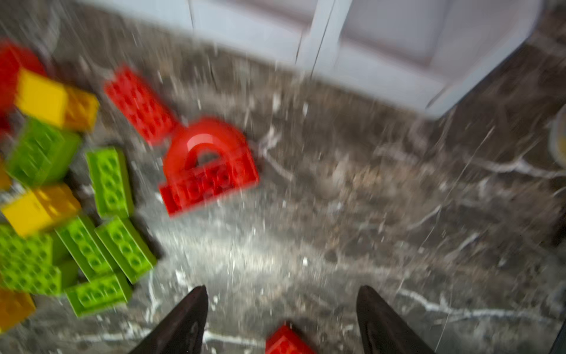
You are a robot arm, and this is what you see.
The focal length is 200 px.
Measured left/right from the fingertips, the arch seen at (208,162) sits 79 millimetres to the left.
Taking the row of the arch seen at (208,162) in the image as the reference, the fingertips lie below it.
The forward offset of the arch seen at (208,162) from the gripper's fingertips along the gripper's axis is 136 millimetres.
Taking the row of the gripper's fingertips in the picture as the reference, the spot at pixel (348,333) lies below it.
